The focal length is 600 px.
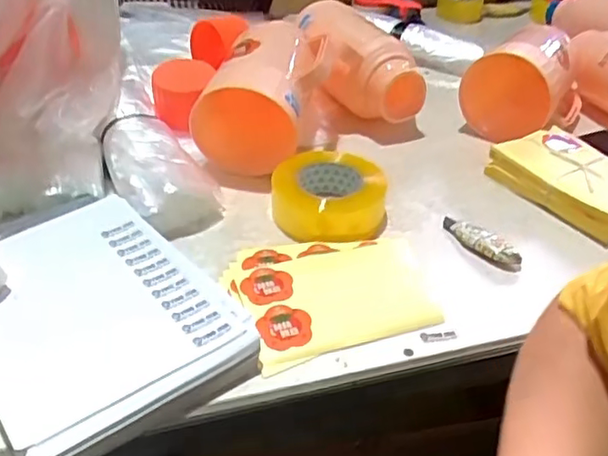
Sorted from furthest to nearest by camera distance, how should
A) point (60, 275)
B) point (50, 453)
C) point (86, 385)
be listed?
point (60, 275) → point (86, 385) → point (50, 453)

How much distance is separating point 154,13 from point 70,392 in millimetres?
906

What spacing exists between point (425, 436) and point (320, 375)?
0.34 meters

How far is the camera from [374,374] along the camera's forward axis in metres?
0.56

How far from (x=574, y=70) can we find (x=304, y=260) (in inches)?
22.17

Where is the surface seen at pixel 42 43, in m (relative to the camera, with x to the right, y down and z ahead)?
(-0.307, -0.217, 0.718)

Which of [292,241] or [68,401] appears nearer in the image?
[68,401]

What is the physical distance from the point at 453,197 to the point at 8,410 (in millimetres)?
558

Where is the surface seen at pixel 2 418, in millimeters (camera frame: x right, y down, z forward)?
(-231, 146, 469)

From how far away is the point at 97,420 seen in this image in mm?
471

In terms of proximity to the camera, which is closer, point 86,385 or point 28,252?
point 86,385

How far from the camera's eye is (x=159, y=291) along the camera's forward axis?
0.58 m

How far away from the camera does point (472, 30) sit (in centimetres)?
128.9

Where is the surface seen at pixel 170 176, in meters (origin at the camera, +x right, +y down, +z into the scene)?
(-0.153, -0.059, 0.698)

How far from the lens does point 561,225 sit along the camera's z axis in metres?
0.74

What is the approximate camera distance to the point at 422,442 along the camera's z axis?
818 mm

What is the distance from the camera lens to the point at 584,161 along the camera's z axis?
0.78 m

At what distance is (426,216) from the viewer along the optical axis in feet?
2.48

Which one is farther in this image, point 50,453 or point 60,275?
point 60,275

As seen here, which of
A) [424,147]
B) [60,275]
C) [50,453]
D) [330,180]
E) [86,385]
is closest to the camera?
[50,453]

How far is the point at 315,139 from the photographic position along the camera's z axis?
875 millimetres

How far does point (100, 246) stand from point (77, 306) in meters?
0.09

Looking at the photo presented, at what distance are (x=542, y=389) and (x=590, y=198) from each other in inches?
16.46
